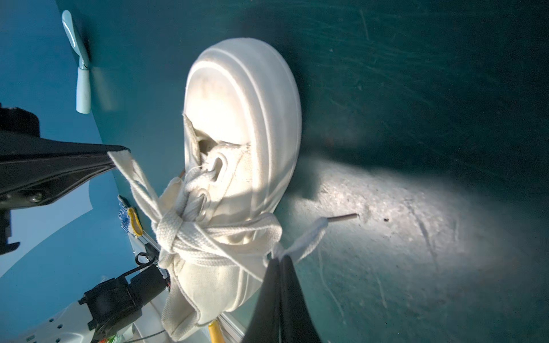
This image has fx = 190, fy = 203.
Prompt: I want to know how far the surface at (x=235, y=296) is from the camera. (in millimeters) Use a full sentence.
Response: The surface at (x=235, y=296) sits 171 mm from the camera.

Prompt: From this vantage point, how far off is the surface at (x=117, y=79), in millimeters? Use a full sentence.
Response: The surface at (x=117, y=79) is at a depth of 334 mm.

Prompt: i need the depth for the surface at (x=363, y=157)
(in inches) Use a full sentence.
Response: The surface at (x=363, y=157) sits 4.7 in from the camera.

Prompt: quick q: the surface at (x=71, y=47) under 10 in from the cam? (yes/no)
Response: No

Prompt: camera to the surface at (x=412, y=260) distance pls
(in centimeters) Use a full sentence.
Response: Measured from the camera, the surface at (x=412, y=260) is 11.8 cm away.

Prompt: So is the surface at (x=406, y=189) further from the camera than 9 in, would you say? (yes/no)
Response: No

